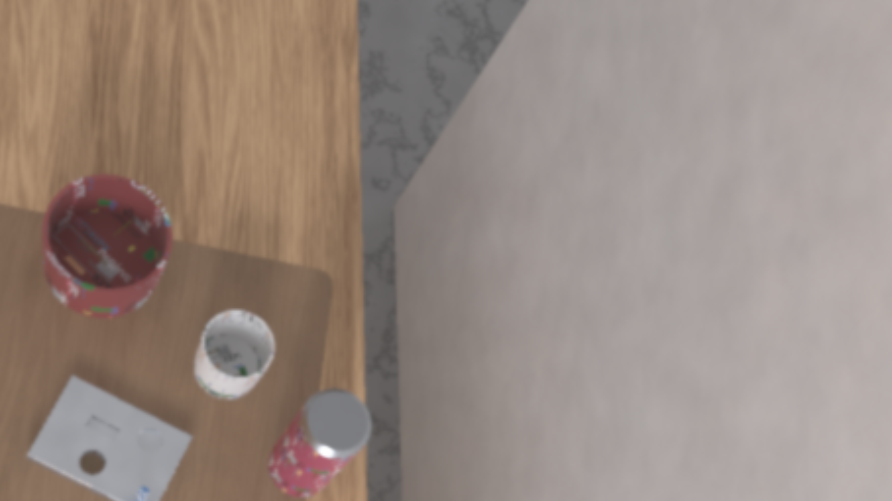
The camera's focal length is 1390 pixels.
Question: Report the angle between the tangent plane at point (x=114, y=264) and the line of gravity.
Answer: Roughly 90°

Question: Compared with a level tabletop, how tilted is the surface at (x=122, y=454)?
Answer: Roughly 0°

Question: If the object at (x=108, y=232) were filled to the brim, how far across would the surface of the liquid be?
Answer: Roughly 9.4 cm

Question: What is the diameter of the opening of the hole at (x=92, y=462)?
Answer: Roughly 2.1 cm

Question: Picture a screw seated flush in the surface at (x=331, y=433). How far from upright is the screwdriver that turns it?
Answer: Roughly 0°

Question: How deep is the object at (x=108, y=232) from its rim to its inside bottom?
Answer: Roughly 5.6 cm

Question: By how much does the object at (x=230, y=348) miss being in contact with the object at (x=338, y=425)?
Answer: Roughly 4.6 cm

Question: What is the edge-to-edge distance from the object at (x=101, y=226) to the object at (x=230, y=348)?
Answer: Roughly 5.5 cm

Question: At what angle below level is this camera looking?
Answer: Roughly 60°

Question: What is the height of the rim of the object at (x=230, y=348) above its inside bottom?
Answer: Roughly 5.1 cm

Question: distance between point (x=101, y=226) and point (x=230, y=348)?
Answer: Roughly 14.8 cm

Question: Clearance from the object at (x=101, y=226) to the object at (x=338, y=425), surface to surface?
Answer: Roughly 15.7 cm

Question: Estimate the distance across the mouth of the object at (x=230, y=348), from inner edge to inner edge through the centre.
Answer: Roughly 5.4 cm

